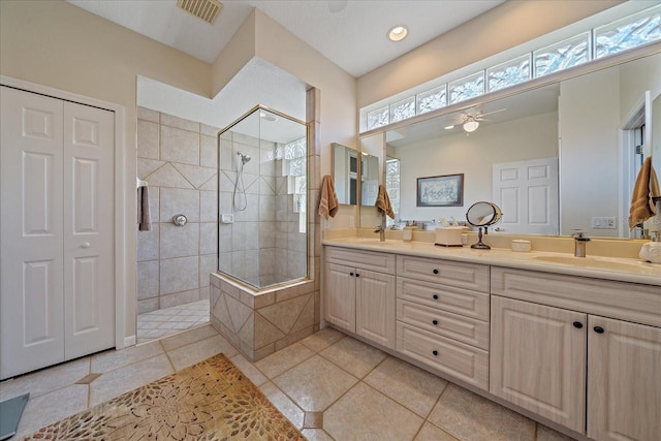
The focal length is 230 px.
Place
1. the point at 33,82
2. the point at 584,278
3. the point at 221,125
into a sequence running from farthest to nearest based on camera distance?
1. the point at 221,125
2. the point at 33,82
3. the point at 584,278

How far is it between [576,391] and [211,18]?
3423 millimetres

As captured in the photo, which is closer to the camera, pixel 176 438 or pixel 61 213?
pixel 176 438

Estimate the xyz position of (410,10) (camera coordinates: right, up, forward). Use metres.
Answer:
(0.65, 1.71, 1.90)

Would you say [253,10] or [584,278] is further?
[253,10]

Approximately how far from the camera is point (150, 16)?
6.37 feet

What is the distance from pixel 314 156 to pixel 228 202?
3.78 ft

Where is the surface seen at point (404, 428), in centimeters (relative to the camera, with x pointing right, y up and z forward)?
(40, -113, 126)

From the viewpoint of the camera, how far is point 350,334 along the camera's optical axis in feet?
7.23

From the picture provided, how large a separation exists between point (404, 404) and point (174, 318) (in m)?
2.50

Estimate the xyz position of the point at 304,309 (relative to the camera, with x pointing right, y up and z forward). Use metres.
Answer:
(-0.25, -0.83, 2.18)

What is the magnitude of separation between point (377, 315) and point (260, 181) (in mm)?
1725

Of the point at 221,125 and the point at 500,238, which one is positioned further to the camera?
the point at 221,125

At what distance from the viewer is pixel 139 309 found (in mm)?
2701

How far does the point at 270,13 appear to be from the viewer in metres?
1.91

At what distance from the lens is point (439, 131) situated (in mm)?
2201

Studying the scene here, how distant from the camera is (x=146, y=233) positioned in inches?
108

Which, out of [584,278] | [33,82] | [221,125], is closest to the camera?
[584,278]

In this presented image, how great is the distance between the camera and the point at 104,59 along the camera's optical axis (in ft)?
6.39

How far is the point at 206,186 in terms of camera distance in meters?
3.22

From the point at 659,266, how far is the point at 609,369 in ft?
2.01

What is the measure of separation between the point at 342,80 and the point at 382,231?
1.77 metres

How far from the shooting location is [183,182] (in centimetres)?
301
